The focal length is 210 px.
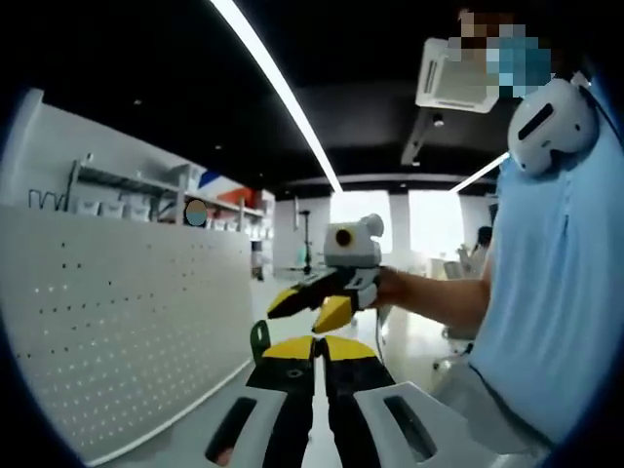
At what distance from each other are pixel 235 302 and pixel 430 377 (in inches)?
66.62

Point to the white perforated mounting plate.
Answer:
(117, 331)

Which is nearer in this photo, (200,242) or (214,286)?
(200,242)

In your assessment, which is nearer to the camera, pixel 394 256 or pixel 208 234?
pixel 208 234

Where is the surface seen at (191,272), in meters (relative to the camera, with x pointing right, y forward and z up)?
(-0.237, 0.343, -0.065)

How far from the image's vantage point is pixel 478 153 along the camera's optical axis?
3239 millimetres

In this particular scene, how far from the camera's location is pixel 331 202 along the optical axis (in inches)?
226.11

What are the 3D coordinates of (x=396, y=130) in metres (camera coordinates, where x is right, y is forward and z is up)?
(1.371, 2.978, 1.831)

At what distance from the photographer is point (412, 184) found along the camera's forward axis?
523.7cm

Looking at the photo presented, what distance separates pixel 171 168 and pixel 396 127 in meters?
3.696

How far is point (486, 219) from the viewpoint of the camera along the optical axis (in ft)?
15.239

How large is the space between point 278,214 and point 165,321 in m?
5.317

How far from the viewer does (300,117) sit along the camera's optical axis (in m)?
2.146

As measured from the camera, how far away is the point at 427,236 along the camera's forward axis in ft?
16.433

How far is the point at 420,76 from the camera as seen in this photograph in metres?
1.211

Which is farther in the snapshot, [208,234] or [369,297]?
[208,234]

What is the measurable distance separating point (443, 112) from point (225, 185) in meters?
4.255

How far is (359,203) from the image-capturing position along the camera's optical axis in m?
5.571

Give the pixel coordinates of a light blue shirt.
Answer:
(546, 292)
